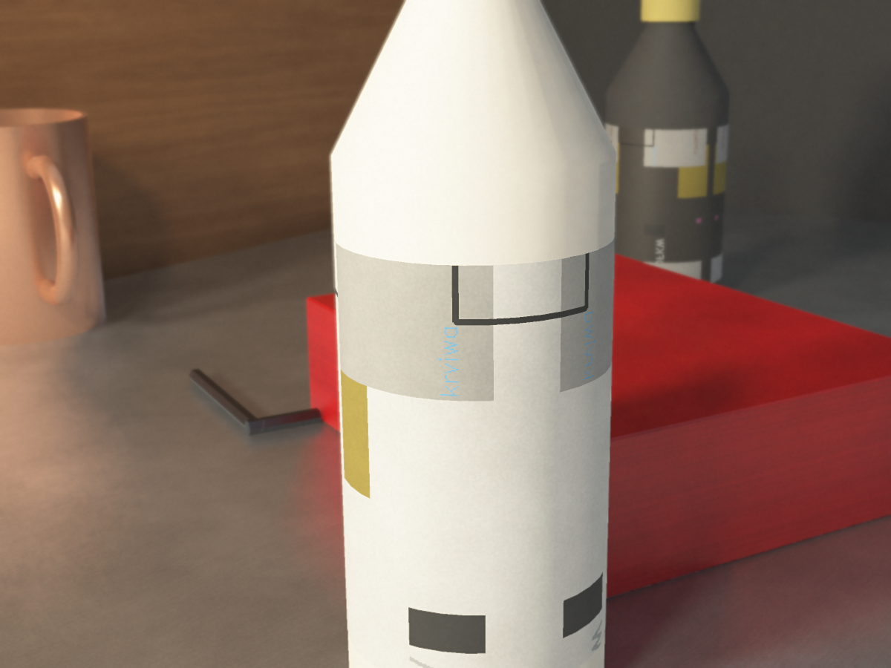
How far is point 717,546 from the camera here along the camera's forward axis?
0.409m

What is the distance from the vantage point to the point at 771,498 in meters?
0.415

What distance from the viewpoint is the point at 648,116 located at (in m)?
0.674

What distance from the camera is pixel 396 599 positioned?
0.315 m

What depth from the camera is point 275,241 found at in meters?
0.895

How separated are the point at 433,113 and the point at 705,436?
15.7 cm

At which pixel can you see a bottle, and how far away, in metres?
[670,145], 0.675 metres

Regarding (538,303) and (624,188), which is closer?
(538,303)

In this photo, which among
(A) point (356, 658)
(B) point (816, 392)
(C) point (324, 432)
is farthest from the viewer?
(C) point (324, 432)

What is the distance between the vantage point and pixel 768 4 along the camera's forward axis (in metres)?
0.950

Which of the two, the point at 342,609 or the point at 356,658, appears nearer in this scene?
the point at 356,658

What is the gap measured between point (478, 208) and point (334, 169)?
41 mm

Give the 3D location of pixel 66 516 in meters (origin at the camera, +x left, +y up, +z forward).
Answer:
(0.131, -0.063, 0.455)

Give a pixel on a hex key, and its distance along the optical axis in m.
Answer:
(249,418), 0.533 m

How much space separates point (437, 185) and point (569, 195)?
3.0 centimetres

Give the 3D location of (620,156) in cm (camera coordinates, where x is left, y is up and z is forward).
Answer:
(-9.2, 9.4, 69.0)

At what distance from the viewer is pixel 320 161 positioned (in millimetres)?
931

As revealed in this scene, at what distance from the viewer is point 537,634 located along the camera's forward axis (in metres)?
0.315
